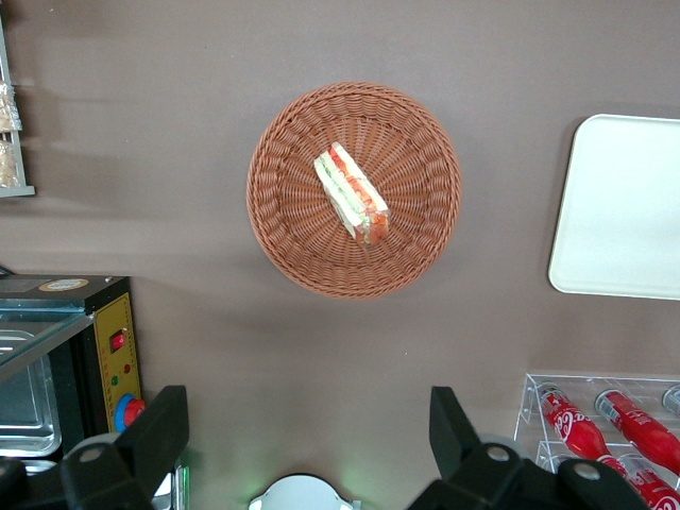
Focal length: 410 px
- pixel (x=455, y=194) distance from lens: 563 millimeters.
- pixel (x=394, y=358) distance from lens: 683 millimeters.
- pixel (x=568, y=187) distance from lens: 608 millimeters.
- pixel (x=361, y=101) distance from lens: 553 millimeters.
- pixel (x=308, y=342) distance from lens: 677 millimeters.
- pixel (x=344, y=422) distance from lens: 712 millimeters.
